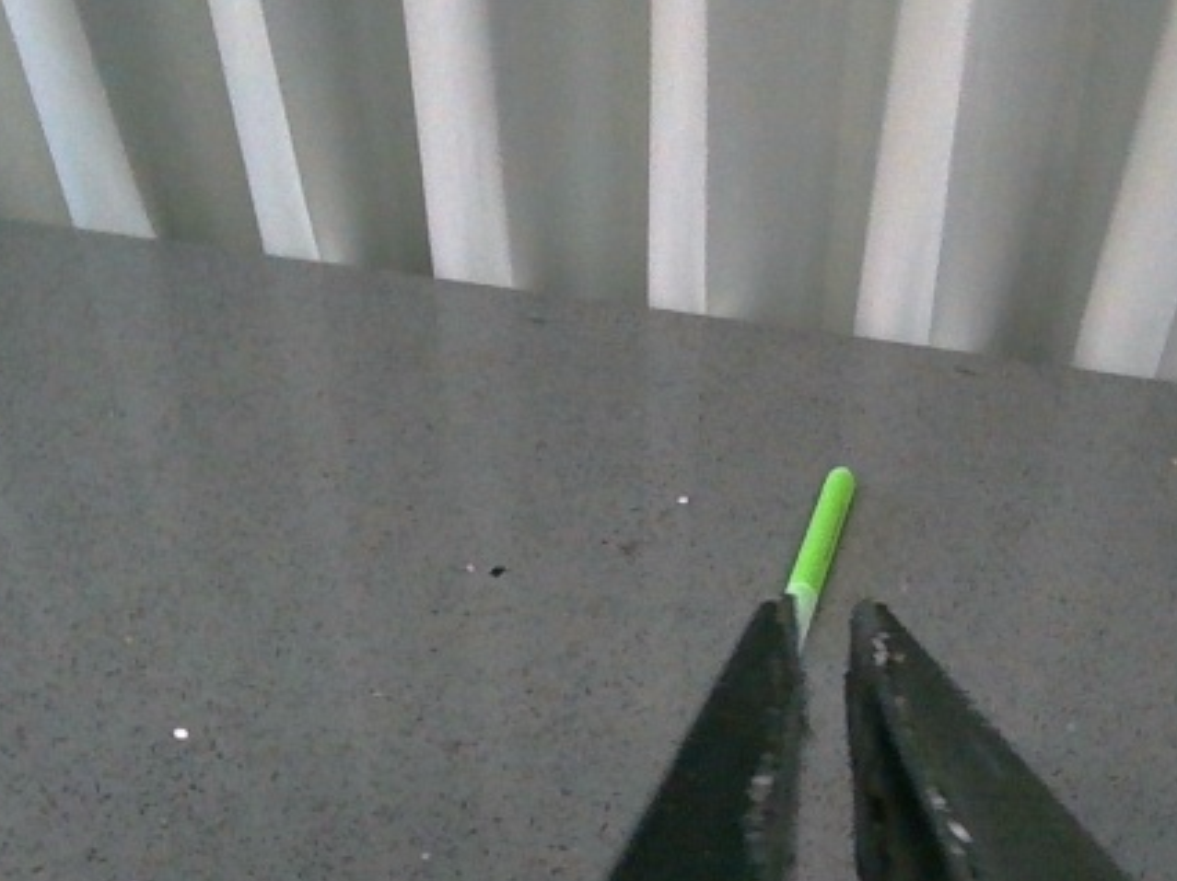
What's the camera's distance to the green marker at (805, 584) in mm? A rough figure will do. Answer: approx. 504 mm
